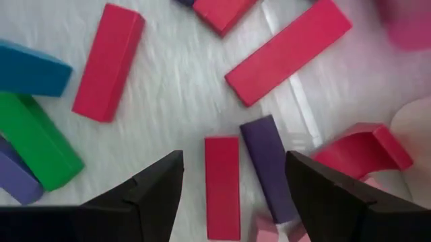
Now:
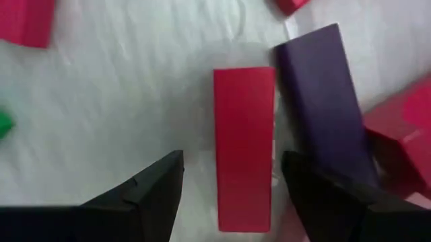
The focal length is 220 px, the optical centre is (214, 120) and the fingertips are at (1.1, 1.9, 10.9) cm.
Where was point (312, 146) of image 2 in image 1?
[262, 185]
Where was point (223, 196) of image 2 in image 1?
[211, 212]
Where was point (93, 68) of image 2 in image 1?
[136, 134]
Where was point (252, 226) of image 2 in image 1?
[230, 234]
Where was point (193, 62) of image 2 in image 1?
[194, 133]
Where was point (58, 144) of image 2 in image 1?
[110, 179]
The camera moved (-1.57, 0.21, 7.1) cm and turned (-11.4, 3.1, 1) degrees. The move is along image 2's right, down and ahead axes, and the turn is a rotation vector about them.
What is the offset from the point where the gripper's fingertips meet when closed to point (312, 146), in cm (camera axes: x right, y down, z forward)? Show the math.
In image 1: (262, 185)
Lens distortion: small
Corrected for the turn = (262, 185) rotated by (11.4, -3.1, -1) degrees = (249, 138)
Disparity in x = 249 − 312 = -63 px
Pixels from centre = 249 − 214 = 35 px
Depth = (focal length × move right − pixels from centre × move ahead) ÷ disparity = (220 × (-1.57) − 35 × 7.1) ÷ (-63) = (-345.4 − 248.5) ÷ (-63) = -593.9 ÷ (-63) = 9.4 cm
Right of the camera = (x − centre x) × depth ÷ focal length = (312 − 214) × 9.4 ÷ 220 = 4.2 cm
Down from the camera = (y − centre y) × depth ÷ focal length = (146 − 120) × 9.4 ÷ 220 = 1.1 cm
From the fingertips = (right, down, depth) − fingertips = (4.2, 1.1, 9.4) − (1.1, 1.9, 10.9) = (3.1, -0.8, -1.5) cm
Between the fingers? maybe
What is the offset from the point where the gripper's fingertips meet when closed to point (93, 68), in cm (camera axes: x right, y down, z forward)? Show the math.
In image 1: (136, 134)
Lens distortion: small
Corrected for the turn = (136, 134) rotated by (11.4, -3.1, -1) degrees = (122, 91)
Disparity in x = 122 − 93 = 29 px
Pixels from centre = 122 − 214 = -92 px
Depth = (focal length × move right − pixels from centre × move ahead) ÷ disparity = (220 × (-1.57) − (-92) × 7.1) ÷ 29 = (-345.4 − (-653.2)) ÷ 29 = 307.8 ÷ 29 = 10.6 cm
Right of the camera = (x − centre x) × depth ÷ focal length = (93 − 214) × 10.6 ÷ 220 = -5.8 cm
Down from the camera = (y − centre y) × depth ÷ focal length = (68 − 120) × 10.6 ÷ 220 = -2.5 cm
From the fingertips = (right, down, depth) − fingertips = (-5.8, -2.5, 10.6) − (1.1, 1.9, 10.9) = (-6.9, -4.4, -0.3) cm
Between the fingers? no
